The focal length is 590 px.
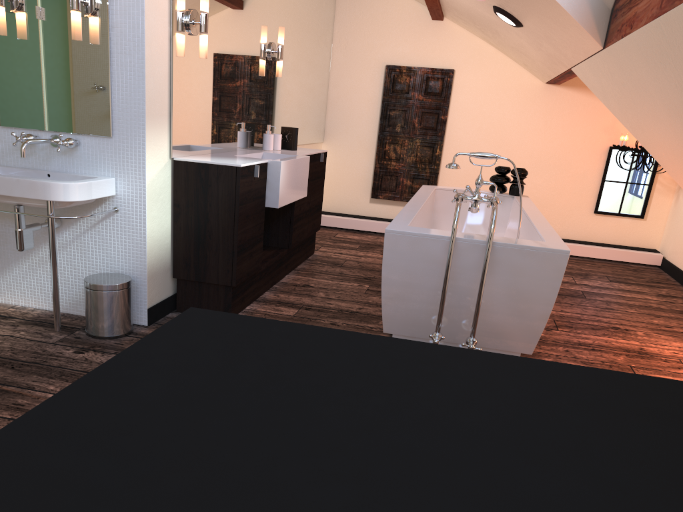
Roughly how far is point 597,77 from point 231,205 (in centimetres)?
226

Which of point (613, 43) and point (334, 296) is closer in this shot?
point (613, 43)

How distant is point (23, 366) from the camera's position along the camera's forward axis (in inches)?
98.4

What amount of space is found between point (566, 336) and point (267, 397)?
3.02m

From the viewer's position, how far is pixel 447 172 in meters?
5.89

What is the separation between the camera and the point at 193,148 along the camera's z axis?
322 cm

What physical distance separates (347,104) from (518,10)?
2.61m

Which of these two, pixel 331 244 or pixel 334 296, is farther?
pixel 331 244

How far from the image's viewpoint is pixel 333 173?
6127 millimetres

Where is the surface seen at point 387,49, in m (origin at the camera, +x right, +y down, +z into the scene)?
(0.44, -2.23, 5.72)

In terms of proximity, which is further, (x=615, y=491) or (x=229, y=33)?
(x=229, y=33)

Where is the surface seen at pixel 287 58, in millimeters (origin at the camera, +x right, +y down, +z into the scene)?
(-414, -1708, 4560)

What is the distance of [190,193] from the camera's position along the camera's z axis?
120 inches

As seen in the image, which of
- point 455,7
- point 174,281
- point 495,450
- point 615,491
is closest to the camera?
point 615,491

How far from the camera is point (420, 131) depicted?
19.0 ft

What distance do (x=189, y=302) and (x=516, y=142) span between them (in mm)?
3780

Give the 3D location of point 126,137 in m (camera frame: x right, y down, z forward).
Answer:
(-1.01, -0.67, 2.78)

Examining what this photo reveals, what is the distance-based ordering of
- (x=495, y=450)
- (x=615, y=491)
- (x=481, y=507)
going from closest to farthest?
(x=481, y=507)
(x=615, y=491)
(x=495, y=450)

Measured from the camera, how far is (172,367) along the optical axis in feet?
2.72

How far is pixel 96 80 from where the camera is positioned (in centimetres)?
272

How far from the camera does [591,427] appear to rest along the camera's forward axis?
2.50 ft

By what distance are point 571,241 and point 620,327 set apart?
2.18 meters

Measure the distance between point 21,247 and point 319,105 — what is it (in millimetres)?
3559
